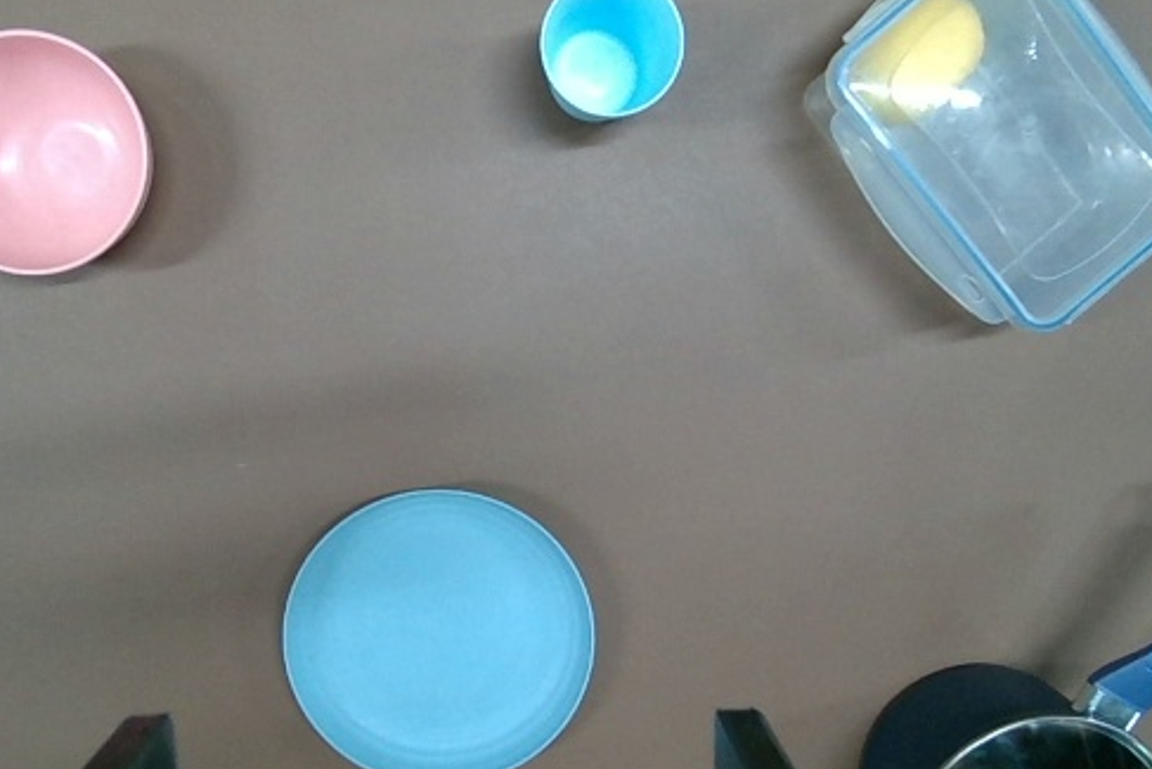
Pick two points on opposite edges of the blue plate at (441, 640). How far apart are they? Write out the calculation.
Physical size ≈ 20.2 cm
Edge pixels: (282, 638), (594, 638)
Apparent size = 594 - 282 = 312 px
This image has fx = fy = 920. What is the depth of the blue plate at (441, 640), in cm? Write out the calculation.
Distance = focal length · physical size / apparent size = 920 · 20.2 / 312 = 59.6 cm
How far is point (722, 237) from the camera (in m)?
0.575
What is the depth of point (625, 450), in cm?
59.2
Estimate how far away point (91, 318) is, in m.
0.574
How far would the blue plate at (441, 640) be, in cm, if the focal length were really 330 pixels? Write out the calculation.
Distance = focal length · physical size / apparent size = 330 · 20.2 / 312 = 21.4 cm
